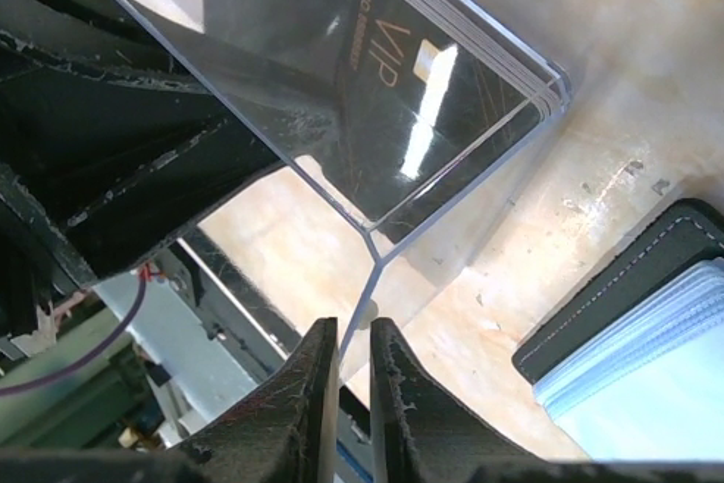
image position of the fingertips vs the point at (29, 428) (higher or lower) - Higher.
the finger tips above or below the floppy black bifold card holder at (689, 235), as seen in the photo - Below.
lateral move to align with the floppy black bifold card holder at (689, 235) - Right: 6.9 cm.
